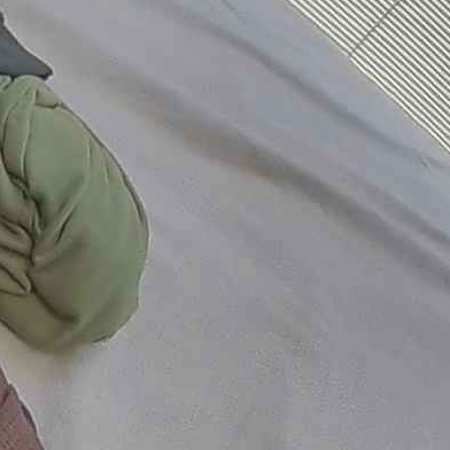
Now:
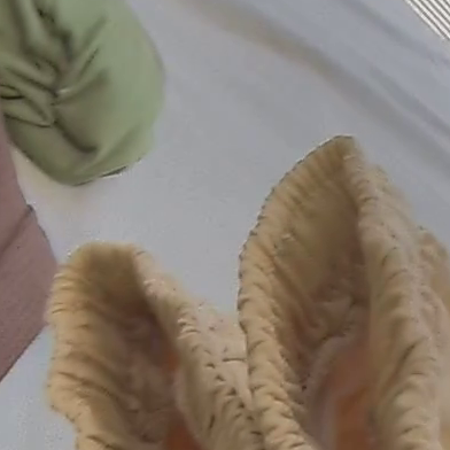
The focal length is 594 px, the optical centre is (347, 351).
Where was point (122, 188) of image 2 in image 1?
[106, 356]
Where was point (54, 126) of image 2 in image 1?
[32, 295]
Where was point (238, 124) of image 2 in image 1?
[228, 264]
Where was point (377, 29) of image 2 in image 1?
[366, 138]
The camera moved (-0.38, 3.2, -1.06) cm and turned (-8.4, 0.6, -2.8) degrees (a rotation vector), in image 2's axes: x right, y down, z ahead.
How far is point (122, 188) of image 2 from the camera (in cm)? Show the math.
Match in image 1: (106, 356)
Lens distortion: too large to triangulate
Depth by eye ≈ 24.7 cm
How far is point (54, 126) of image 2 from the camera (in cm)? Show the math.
Match in image 1: (32, 295)
Lens distortion: too large to triangulate
Depth by eye ≈ 21.7 cm
